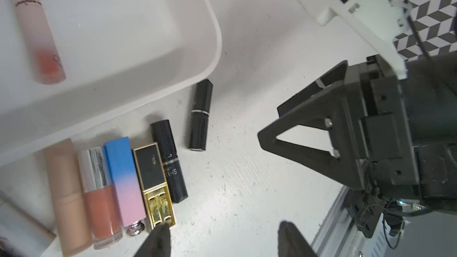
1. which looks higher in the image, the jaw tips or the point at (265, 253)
the jaw tips
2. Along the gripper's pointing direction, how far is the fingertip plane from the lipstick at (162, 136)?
~13.4 cm
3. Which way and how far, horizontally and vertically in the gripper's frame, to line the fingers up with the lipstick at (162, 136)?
left by 5.1 cm, then down by 5.6 cm
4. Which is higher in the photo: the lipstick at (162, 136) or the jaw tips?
the lipstick at (162, 136)
